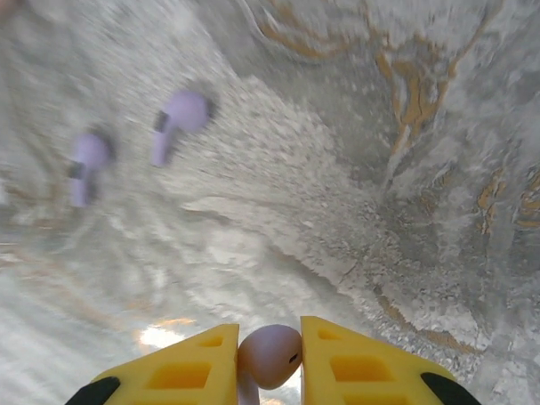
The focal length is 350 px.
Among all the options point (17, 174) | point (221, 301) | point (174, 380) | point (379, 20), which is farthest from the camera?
point (17, 174)

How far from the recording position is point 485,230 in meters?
0.113

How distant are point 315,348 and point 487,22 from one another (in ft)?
0.369

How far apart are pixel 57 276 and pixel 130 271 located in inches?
1.62

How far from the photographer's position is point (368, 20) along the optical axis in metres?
0.120

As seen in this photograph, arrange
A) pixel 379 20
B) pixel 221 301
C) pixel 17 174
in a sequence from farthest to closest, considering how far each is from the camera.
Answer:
pixel 17 174, pixel 221 301, pixel 379 20

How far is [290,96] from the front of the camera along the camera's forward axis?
12.8 cm

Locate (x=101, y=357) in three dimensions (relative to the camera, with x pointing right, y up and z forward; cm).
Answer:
(-7.7, -7.1, 15.7)

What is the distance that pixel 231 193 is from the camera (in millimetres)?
136

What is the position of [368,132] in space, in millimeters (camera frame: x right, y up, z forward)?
(34, 25, 122)

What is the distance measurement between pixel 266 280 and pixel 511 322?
3.29 inches

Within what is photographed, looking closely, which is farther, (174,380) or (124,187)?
(124,187)

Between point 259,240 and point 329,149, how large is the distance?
4.3cm

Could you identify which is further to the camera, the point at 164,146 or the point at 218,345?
the point at 164,146

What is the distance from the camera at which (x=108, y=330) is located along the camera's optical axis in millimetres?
156

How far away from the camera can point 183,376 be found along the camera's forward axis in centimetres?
7.2

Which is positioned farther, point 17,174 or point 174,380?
point 17,174

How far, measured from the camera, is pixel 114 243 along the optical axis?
5.99 inches

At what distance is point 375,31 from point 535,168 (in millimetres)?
68

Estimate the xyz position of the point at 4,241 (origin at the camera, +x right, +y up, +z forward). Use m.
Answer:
(-0.132, -0.019, 0.169)

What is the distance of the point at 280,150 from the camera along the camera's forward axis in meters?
0.130

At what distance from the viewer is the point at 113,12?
146mm
